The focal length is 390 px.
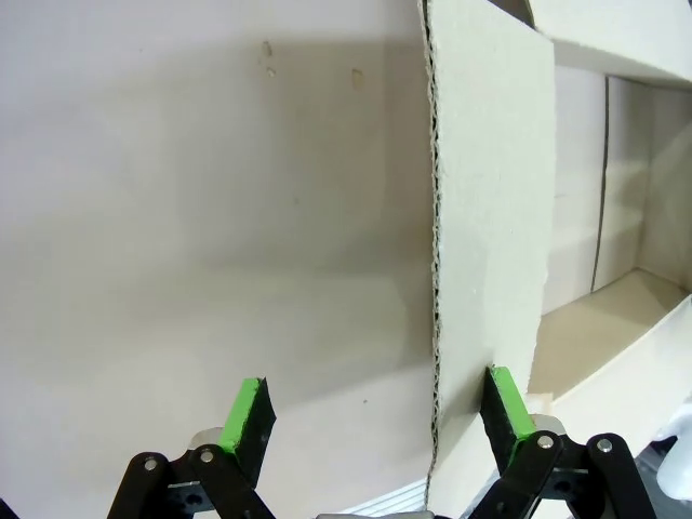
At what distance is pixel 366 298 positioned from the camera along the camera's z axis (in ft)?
0.932

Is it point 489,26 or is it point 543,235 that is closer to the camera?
point 489,26

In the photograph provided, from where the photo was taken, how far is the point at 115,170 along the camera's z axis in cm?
18.9

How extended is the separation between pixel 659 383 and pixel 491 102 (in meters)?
0.426

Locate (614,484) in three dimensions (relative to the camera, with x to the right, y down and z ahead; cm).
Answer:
(6.5, 5.3, 6.8)

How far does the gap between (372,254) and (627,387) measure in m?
0.287

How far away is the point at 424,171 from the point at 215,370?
20.1 cm

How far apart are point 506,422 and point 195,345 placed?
20.4cm

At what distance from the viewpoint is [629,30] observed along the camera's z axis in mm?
179

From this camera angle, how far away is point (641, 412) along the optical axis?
0.322 m

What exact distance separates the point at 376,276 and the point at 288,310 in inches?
2.67

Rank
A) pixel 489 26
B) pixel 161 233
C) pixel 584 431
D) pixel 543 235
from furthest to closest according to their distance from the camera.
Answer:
pixel 584 431 → pixel 161 233 → pixel 543 235 → pixel 489 26

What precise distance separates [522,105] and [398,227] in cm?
15.7

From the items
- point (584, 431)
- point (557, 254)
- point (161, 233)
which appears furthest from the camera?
point (557, 254)

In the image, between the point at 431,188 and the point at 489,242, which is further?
the point at 431,188

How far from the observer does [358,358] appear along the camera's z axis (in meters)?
0.301

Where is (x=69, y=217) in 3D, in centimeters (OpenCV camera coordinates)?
(-16.0, -2.7, 18.6)

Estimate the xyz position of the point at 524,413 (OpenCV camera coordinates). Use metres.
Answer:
(0.055, 0.046, 0.106)

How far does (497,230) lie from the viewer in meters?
0.127

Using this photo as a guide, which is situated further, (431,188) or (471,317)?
(431,188)

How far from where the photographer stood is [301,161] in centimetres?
23.1

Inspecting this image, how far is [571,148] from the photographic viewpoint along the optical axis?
1.024ft

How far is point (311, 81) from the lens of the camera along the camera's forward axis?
21.5 centimetres
